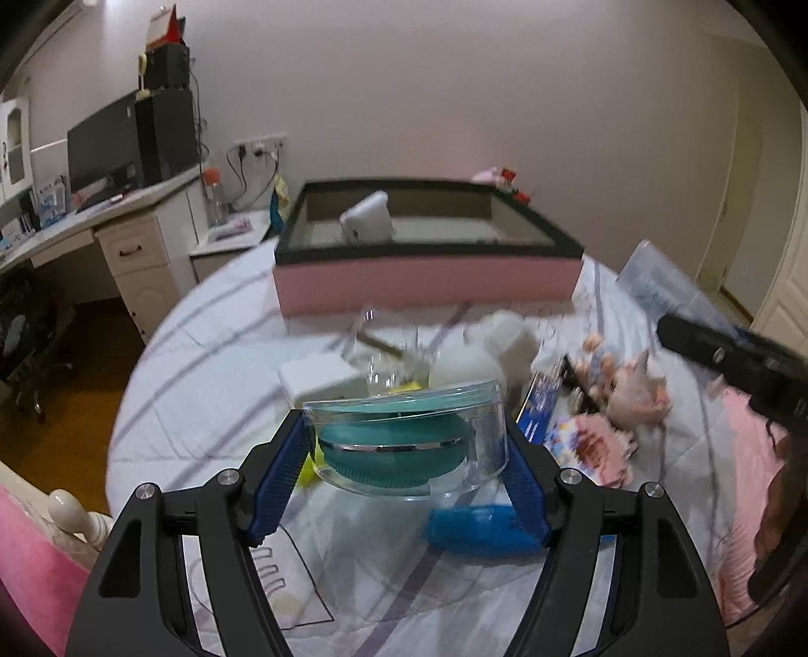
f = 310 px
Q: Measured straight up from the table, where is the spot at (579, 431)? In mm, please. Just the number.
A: 19
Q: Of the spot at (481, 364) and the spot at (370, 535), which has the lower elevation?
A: spot at (370, 535)
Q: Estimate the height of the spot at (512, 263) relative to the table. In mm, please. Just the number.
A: 37
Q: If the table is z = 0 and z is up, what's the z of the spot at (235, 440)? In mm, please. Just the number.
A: 0
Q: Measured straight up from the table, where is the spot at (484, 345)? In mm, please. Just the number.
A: 34
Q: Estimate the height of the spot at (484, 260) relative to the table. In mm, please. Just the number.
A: 40
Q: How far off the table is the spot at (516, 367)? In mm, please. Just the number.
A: 26
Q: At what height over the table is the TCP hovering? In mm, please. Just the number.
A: 36
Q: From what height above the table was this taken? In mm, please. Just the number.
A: 146
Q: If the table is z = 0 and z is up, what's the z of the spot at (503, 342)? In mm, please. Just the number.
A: 39
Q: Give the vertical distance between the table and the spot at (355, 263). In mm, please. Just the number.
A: 41
